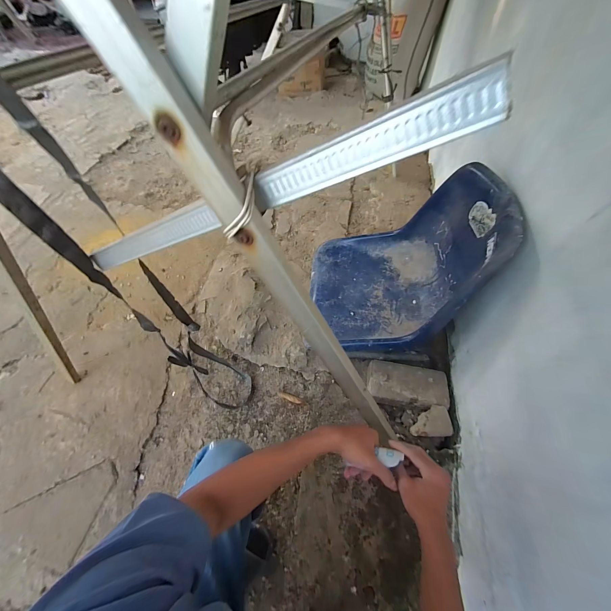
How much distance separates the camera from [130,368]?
87.8cm

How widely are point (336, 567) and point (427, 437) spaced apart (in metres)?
0.382

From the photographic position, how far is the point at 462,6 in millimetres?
1268

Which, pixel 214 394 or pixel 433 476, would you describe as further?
pixel 214 394

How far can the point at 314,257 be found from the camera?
105.1cm

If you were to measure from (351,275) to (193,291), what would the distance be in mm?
594

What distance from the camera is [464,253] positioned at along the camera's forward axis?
27.40 inches

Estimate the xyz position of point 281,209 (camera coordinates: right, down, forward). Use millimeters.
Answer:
(-113, -450, 1272)

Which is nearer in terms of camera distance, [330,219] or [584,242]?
[584,242]

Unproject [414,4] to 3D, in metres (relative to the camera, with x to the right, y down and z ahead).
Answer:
(0.602, -1.668, 1.501)

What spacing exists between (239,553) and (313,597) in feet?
1.249

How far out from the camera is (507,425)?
1.744 feet

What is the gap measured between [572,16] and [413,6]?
1.513m

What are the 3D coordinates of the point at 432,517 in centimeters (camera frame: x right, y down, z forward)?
(18.5, 30.9, 39.4)

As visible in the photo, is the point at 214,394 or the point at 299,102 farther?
the point at 299,102

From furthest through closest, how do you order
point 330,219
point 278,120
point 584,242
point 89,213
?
point 278,120 → point 89,213 → point 330,219 → point 584,242

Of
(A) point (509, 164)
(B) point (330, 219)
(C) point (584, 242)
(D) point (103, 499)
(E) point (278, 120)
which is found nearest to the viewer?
(C) point (584, 242)

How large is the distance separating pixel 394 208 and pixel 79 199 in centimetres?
159.3

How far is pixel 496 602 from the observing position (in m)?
0.484

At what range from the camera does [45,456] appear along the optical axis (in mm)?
781

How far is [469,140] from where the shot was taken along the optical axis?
0.953m

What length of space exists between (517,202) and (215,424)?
0.958m

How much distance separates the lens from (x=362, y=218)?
4.030ft
